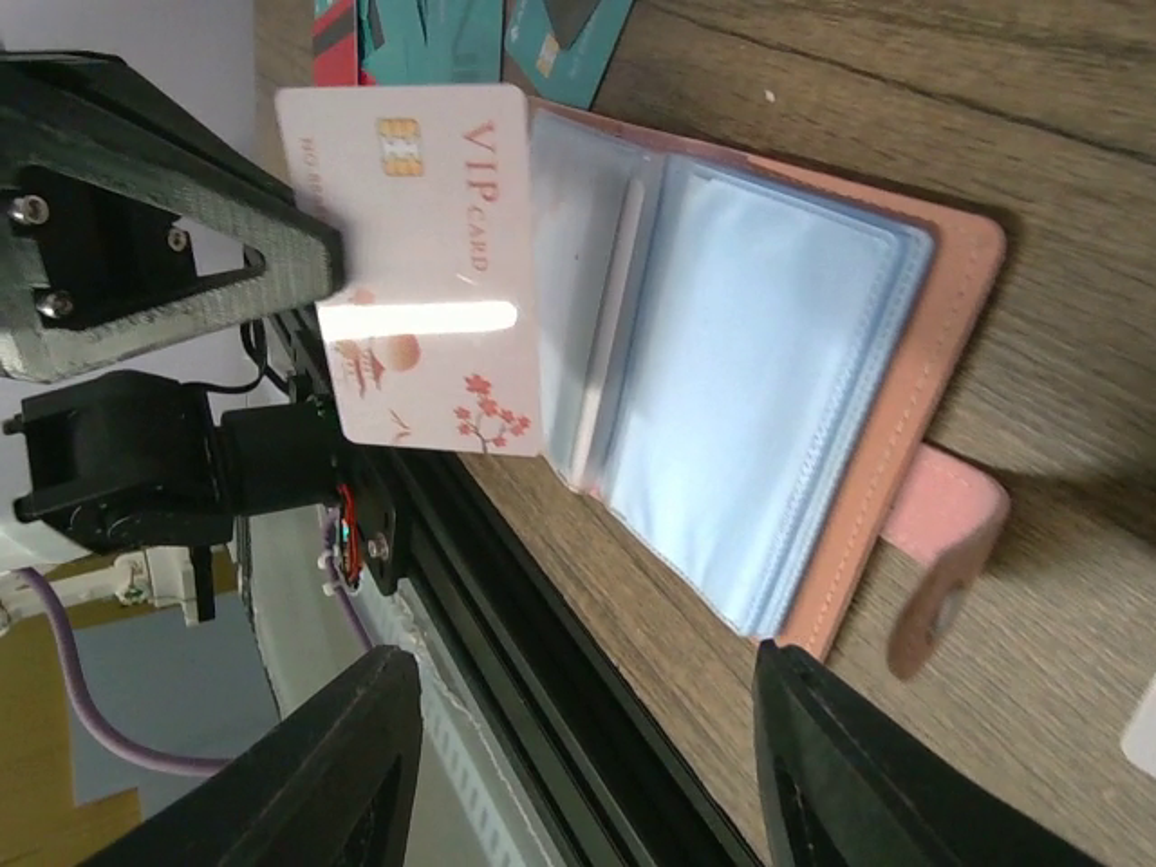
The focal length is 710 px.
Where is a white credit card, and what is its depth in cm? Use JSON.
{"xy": [416, 170], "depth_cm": 14.7}
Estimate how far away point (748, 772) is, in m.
0.184
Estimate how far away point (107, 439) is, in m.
0.333
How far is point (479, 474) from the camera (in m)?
0.293
